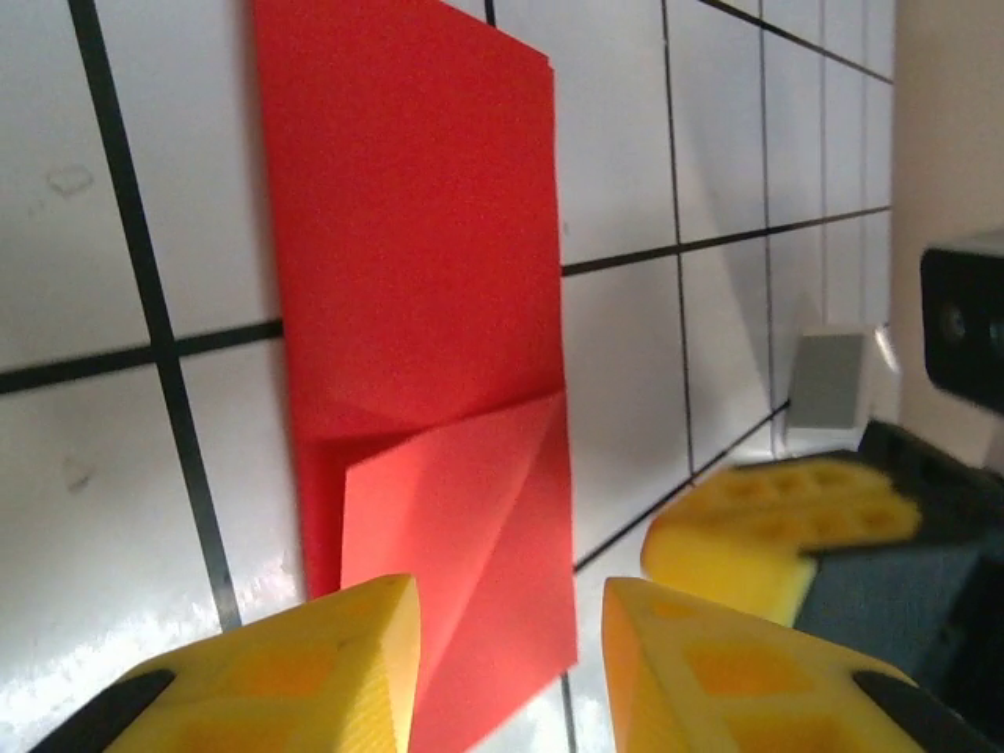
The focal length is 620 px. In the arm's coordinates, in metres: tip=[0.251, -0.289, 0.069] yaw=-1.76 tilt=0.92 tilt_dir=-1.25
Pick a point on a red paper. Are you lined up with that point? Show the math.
Red paper: pixel (410, 116)
Going straight down, the gripper lands at: (298, 527)
Gap right in the picture ≈ 0.031 m
Gap up in the picture ≈ 0.093 m
Picture right, in the arm's axes = (cos(yaw), sin(yaw)) = (cos(-1.76), sin(-1.76)) = (-0.188, -0.982)
Picture up, in the arm's axes = (-sin(yaw), cos(yaw)) = (0.982, -0.188)
Move = gap right × picture right + gap up × picture up = 0.031 × (-0.188, -0.982) + 0.093 × (0.982, -0.188) = (0.085, -0.048) m
New position = tip + move = (0.251, -0.289) + (0.085, -0.048) = (0.336, -0.337) m
Length of the move = √(0.085² + (-0.048)²) = 0.098 m
Lined up (within 0.02 m)? 0.098 ≥ 0.02, so no
